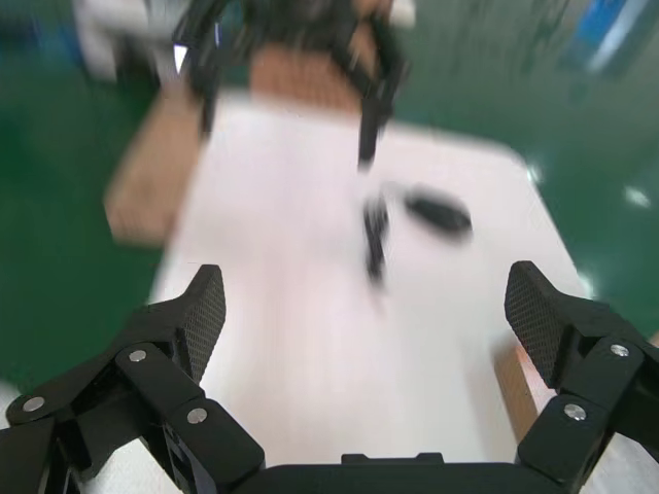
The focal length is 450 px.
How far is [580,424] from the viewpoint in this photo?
0.075 metres

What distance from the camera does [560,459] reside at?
69mm

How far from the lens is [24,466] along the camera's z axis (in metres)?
0.074

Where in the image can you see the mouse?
(440,213)

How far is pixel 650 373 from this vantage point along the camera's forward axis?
0.096 meters
